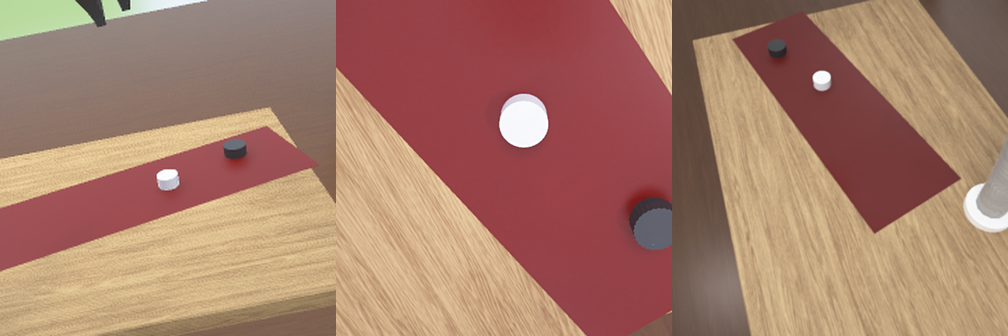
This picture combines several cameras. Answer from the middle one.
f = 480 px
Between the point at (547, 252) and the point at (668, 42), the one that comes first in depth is the point at (668, 42).
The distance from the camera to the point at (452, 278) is 48.4 centimeters.
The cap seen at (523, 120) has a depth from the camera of 39.0 centimeters.
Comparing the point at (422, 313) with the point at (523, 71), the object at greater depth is the point at (422, 313).
